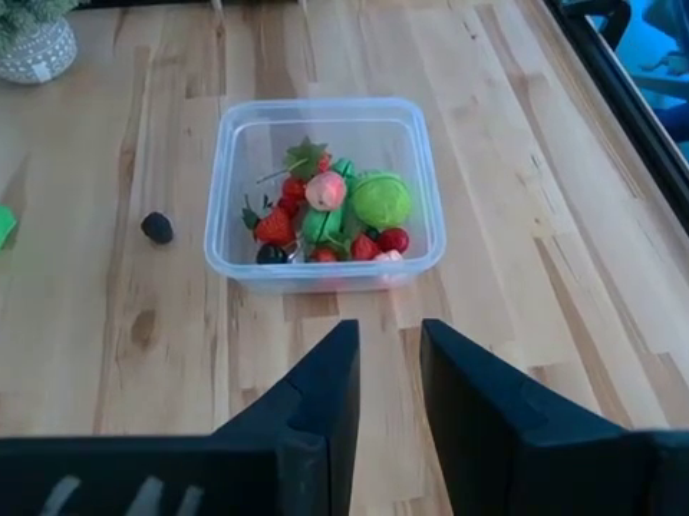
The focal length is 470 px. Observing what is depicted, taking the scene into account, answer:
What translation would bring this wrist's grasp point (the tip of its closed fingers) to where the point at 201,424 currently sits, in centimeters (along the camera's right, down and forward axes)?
(-11.3, 9.9, 21.8)

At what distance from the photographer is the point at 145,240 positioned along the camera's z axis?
407 millimetres

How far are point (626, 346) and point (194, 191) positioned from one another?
0.391 meters

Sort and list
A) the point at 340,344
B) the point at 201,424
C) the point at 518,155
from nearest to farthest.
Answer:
the point at 340,344, the point at 201,424, the point at 518,155

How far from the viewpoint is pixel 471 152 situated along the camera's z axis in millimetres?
460

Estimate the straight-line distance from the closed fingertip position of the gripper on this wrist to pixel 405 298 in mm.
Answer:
271

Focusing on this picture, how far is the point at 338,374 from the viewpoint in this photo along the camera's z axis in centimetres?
7.6

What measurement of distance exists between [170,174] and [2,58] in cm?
21.3

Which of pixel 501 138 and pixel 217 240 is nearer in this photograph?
pixel 217 240

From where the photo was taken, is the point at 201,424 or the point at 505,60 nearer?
the point at 201,424

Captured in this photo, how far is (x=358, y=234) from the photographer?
1.250ft

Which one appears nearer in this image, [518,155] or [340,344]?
[340,344]

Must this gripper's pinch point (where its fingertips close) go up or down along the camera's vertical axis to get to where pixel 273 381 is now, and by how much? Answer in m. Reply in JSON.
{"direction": "down", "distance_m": 0.073}

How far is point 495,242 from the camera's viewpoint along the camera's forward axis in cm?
40.5

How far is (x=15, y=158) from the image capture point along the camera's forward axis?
457 mm

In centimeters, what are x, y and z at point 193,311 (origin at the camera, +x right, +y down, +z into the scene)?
(-12.0, 4.3, 37.2)

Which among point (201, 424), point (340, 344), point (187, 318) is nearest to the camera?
point (340, 344)

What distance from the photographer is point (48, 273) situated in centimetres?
39.1

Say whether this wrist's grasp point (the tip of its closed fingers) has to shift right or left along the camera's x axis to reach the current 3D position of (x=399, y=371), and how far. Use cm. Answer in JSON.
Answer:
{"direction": "right", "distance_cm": 2.9}

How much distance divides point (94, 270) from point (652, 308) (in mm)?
463

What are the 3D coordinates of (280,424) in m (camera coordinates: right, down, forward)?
(-0.008, 0.022, 0.060)

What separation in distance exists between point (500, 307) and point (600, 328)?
8.0 centimetres

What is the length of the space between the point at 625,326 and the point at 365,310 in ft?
0.681

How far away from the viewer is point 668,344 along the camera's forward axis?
356mm

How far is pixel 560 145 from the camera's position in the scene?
464 millimetres

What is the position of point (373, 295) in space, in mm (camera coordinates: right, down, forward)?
(24, 31, 379)

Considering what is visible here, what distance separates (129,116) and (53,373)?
27.2 cm
